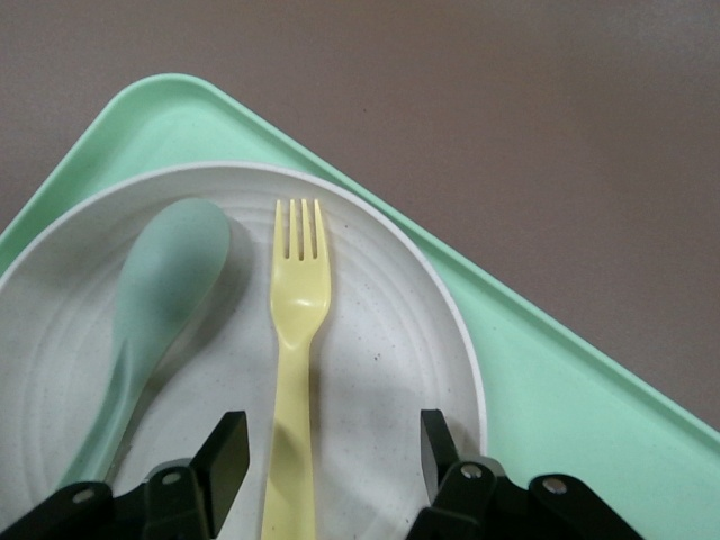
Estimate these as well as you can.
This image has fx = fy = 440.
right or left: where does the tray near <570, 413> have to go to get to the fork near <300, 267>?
Left
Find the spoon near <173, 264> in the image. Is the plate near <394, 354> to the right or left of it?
Right
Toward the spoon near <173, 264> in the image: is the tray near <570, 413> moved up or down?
Up
